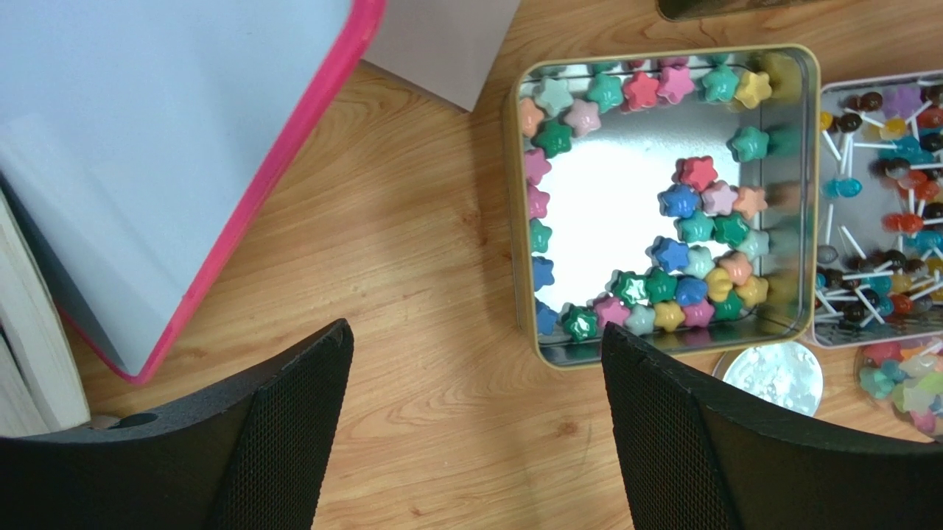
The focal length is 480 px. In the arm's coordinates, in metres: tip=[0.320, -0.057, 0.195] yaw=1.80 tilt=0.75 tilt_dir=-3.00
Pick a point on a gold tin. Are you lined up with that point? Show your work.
Gold tin: pixel (630, 153)
Where the gripper would land if lowered vertically: (456, 261)
Offset right in the picture ~ 0.118 m
Offset up in the picture ~ 0.076 m
Picture right, in the arm's axes = (cos(yaw), sin(yaw)) = (cos(1.80), sin(1.80)) = (-0.227, 0.974)
Picture up, in the arm's axes = (-sin(yaw), cos(yaw)) = (-0.974, -0.227)
Move = offset right * picture right + offset up * picture up = 0.118 * (-0.227, 0.974) + 0.076 * (-0.974, -0.227) = (-0.101, 0.098) m
Goal = tip + move = (0.320, -0.057) + (-0.101, 0.098) = (0.219, 0.041) m
Length of the move = sqrt((-0.101)**2 + 0.098**2) = 0.141 m
Lined up (within 0.02 m)? 0.141 >= 0.02, so no
